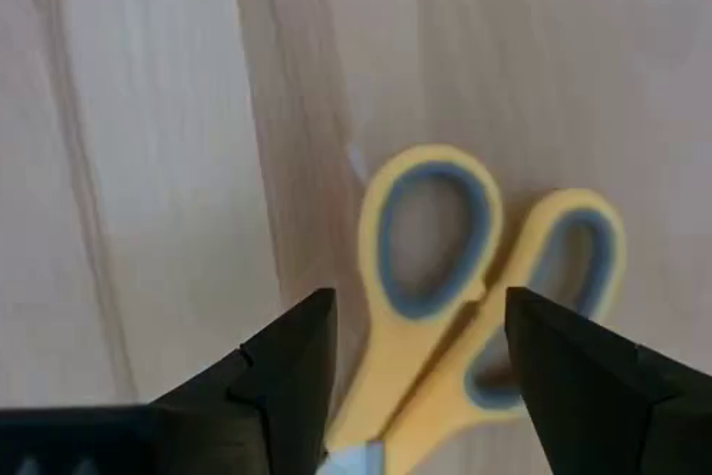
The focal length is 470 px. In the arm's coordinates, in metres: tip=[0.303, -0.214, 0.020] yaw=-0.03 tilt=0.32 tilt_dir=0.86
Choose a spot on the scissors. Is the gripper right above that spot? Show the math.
Scissors: at (464, 296)
Spot straight below the gripper: (393, 279)
Gap right in the picture ≈ 0.021 m
Gap up in the picture ≈ -0.005 m
Picture right, in the arm's axes = (cos(yaw), sin(yaw)) = (cos(-0.03), sin(-0.03)) = (1.000, -0.030)
Picture up, in the arm's axes = (-sin(yaw), cos(yaw)) = (0.030, 1.000)
Move = gap right · picture right + gap up · picture up = 0.021 · (1.000, -0.030) + (-0.005) · (0.030, 1.000) = (0.021, -0.006) m
Goal = tip + move = (0.303, -0.214) + (0.021, -0.006) = (0.324, -0.220) m
Distance to move = √(0.021² + (-0.006)²) = 0.022 m
Lined up (within 0.02 m)? 0.022 ≥ 0.02, so no
